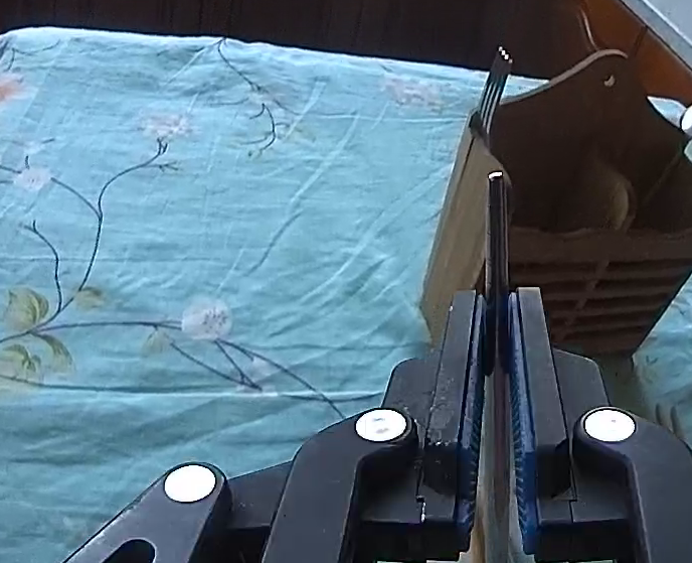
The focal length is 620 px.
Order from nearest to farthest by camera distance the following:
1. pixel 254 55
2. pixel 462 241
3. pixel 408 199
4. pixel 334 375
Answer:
1. pixel 462 241
2. pixel 334 375
3. pixel 408 199
4. pixel 254 55

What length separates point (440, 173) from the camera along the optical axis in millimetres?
489

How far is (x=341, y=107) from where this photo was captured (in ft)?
1.73

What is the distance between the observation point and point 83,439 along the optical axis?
0.29m

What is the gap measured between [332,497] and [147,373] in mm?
280

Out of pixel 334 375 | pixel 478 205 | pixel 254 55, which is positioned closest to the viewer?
pixel 478 205

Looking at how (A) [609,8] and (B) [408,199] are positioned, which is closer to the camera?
(B) [408,199]

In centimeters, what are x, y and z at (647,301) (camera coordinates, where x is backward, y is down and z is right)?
(-34.1, 1.7, 17.7)

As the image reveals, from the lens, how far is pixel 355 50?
4.304 feet

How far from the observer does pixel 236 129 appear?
19.09 inches

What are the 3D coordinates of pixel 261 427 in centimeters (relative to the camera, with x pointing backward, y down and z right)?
(-32.0, 7.7, -4.6)

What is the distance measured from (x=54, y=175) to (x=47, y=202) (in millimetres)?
29

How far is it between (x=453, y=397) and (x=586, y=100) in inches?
10.46

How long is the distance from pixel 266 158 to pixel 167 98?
0.11 m

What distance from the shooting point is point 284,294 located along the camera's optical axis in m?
0.38

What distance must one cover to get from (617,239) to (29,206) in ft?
1.21

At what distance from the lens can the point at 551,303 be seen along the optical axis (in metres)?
0.32

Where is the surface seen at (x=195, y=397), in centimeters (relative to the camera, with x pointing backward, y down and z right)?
(-32.4, 6.3, -8.2)

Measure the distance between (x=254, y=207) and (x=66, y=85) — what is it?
8.52 inches

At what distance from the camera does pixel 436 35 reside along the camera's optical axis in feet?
4.22

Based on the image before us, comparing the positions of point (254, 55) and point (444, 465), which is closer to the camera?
point (444, 465)

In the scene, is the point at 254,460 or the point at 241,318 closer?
the point at 254,460

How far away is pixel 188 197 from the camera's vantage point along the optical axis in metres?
0.42
